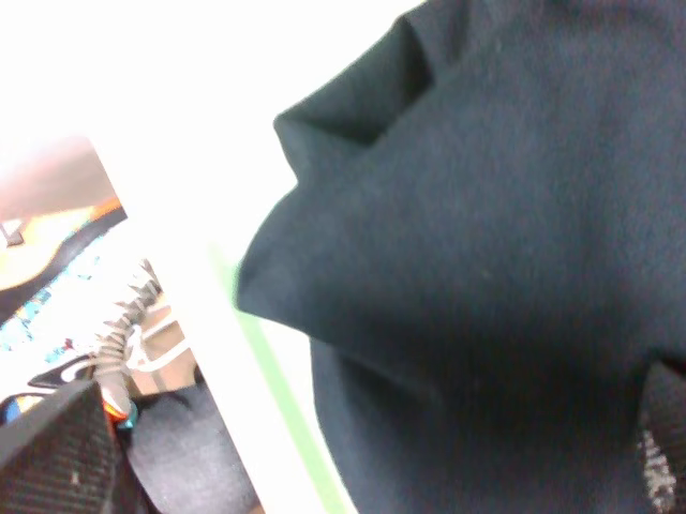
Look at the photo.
For point (91, 59) and point (152, 463), which is farther from the camera? -> Depth comparison of point (91, 59) and point (152, 463): the farther is point (152, 463).
How far back from the lens is point (235, 435), in centimetres? No need to be exact. -> The depth of point (235, 435) is 25 cm.
What's the camera depth reading for point (219, 20), in centimetres? No need to be exact. -> The distance from the camera to point (219, 20) is 22 cm.
Need depth of point (128, 72) from the camera. (Unit: centimetres) No need to be exact. -> Point (128, 72) appears at a camera distance of 25 cm.
Point (206, 270): less than 40 cm from camera? -> Yes
What depth would a depth sensor at the camera report for point (222, 210), in centimetres? No need to be exact. -> Along the camera's viewing axis, point (222, 210) is 24 cm out.
Measure point (235, 435) to point (219, 20), straight line. (Unit: centimetres) No need to be exact. -> Measured point to point, point (235, 435) and point (219, 20) are 15 cm apart.
